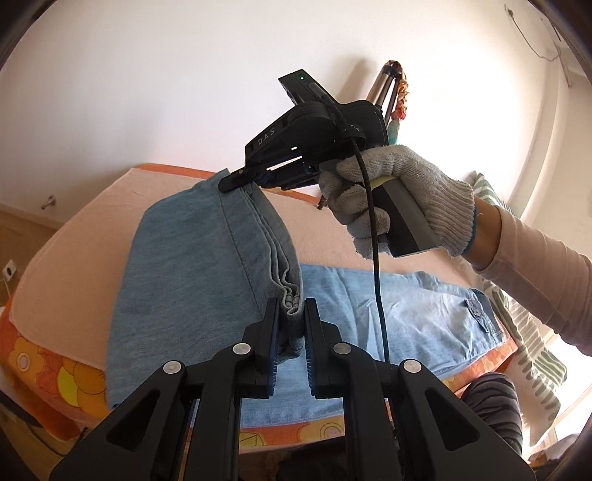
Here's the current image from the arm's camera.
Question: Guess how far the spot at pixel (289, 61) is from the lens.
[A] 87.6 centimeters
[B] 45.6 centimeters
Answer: B

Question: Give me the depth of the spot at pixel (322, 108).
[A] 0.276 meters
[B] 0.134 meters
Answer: B

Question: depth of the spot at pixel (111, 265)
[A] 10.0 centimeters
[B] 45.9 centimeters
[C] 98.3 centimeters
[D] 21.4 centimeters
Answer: D

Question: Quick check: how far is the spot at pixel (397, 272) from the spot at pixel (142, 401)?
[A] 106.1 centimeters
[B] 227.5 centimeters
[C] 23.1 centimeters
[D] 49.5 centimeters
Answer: D

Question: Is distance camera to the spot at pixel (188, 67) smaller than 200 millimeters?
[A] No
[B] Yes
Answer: A

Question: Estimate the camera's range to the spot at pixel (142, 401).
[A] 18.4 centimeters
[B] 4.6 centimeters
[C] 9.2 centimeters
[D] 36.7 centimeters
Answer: B

